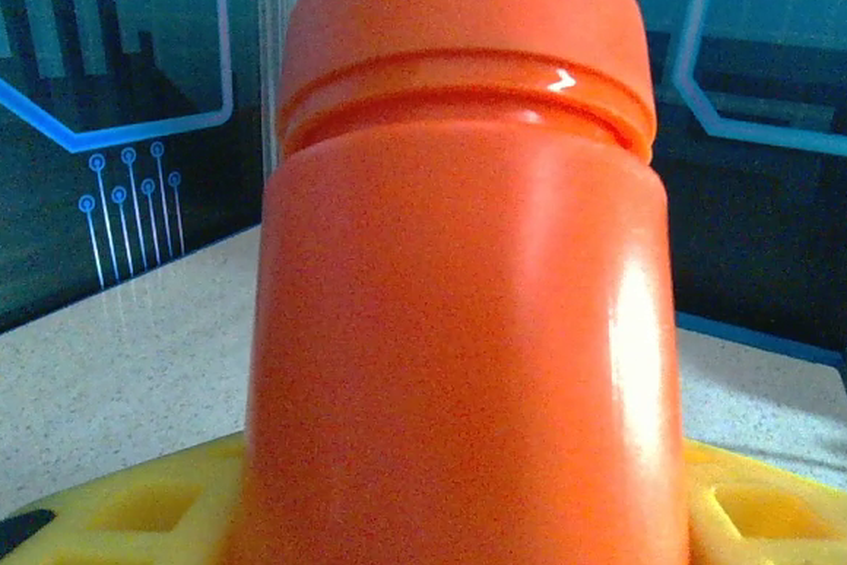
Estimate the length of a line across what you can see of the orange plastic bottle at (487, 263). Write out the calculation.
Real size ≈ 4.5 cm
Edge pixels: (262, 263), (668, 263)
Size in pixels = 668 - 262 = 406 px
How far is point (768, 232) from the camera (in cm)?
59.8
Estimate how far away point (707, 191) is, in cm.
61.0
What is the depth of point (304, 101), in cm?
6.2
